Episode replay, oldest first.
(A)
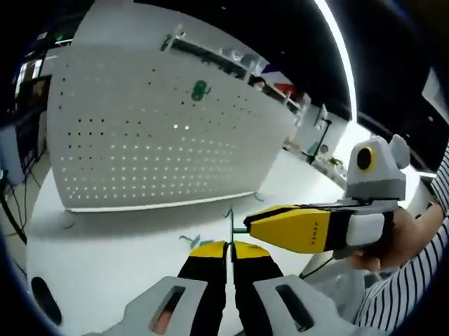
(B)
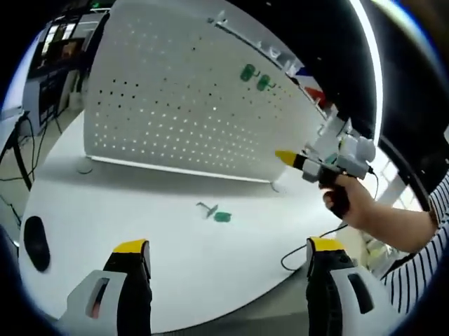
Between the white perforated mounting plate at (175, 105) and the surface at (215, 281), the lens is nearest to the surface at (215, 281).
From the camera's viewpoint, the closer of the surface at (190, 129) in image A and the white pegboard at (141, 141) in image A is the white pegboard at (141, 141) in image A.
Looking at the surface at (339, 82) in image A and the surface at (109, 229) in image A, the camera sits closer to the surface at (109, 229) in image A.
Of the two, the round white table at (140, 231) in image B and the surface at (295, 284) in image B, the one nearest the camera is the round white table at (140, 231) in image B.
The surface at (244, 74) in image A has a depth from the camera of 8.1 feet.
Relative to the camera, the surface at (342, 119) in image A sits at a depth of 12.8 feet.
